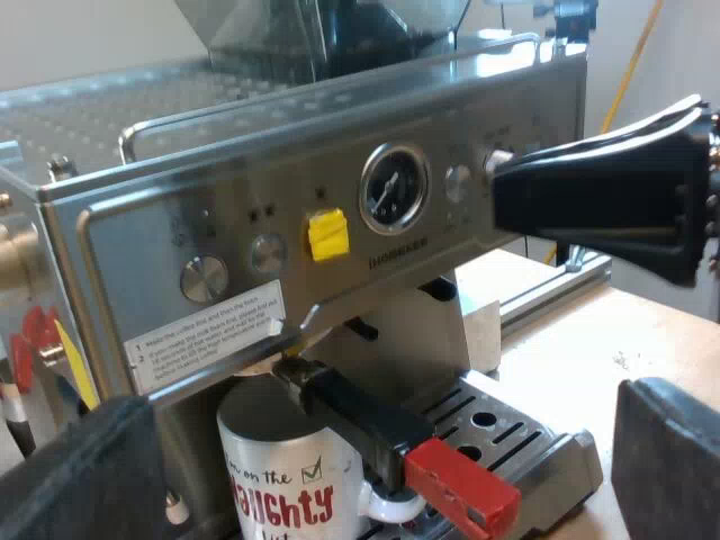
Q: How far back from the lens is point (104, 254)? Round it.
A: Point (104, 254) sits about 24 cm away.
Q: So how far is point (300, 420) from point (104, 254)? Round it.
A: I'd say 18 cm.
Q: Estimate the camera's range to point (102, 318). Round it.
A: I'd say 25 cm.
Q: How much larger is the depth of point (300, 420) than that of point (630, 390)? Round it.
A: Roughly 28 cm.
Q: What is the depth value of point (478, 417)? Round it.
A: The depth is 53 cm.
